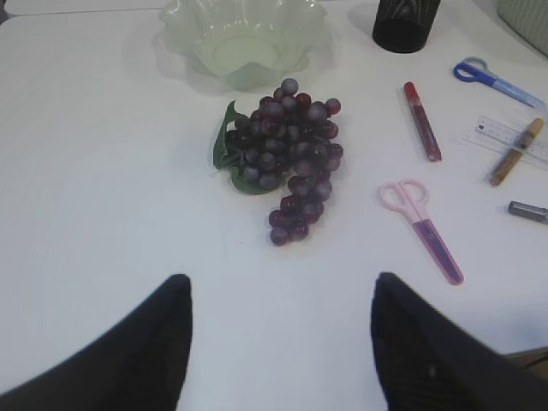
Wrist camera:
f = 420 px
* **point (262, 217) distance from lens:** 0.42 m.
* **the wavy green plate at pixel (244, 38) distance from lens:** 0.61 m.
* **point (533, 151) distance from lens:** 0.48 m.
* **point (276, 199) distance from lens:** 0.44 m.
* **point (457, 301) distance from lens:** 0.37 m.
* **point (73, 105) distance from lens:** 0.52 m.
